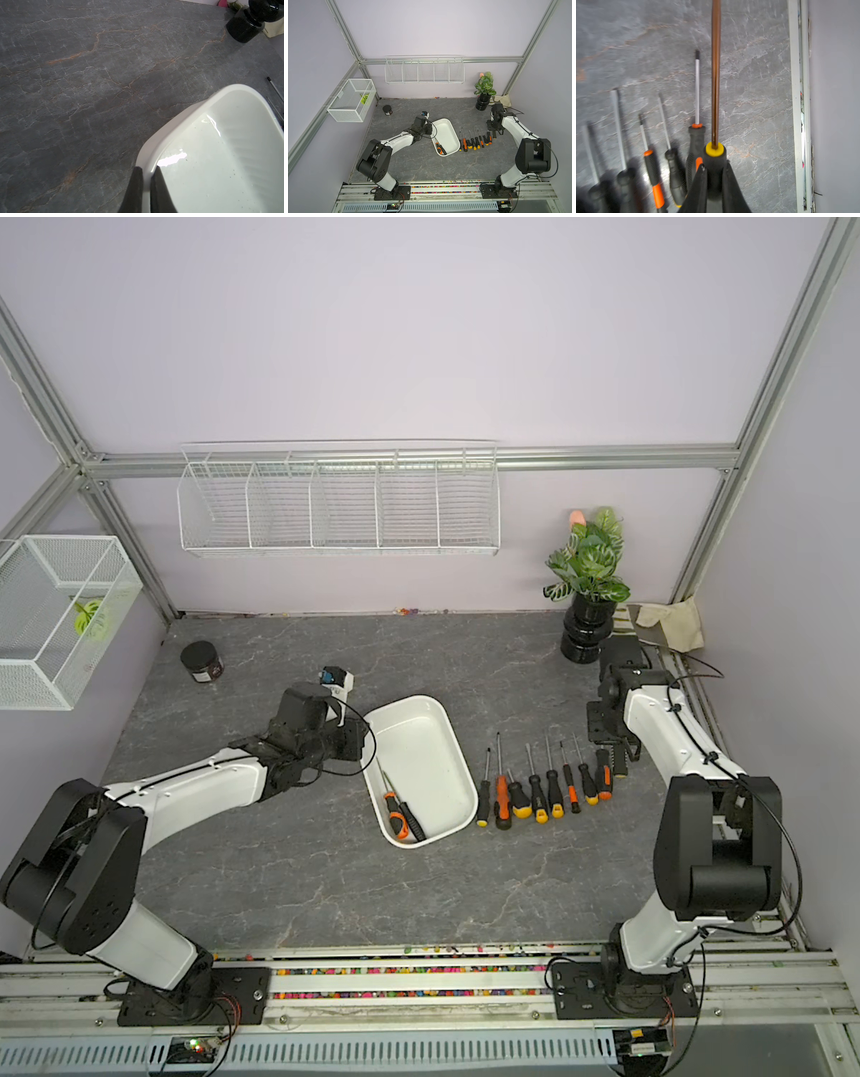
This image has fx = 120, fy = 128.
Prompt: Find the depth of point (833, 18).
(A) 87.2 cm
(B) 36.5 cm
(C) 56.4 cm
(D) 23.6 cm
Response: (D) 23.6 cm

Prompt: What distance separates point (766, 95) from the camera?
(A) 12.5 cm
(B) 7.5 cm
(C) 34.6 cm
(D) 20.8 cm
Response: (D) 20.8 cm

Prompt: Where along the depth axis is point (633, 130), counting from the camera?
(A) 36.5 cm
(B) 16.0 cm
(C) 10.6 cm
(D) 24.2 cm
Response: (B) 16.0 cm

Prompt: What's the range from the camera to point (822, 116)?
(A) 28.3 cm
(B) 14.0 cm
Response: (A) 28.3 cm

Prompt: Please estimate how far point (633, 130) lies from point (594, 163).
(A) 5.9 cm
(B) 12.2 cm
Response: (A) 5.9 cm

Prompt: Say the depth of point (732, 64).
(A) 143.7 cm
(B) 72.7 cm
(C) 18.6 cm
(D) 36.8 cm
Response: (C) 18.6 cm

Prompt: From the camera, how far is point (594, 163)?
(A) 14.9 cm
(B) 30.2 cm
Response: (A) 14.9 cm

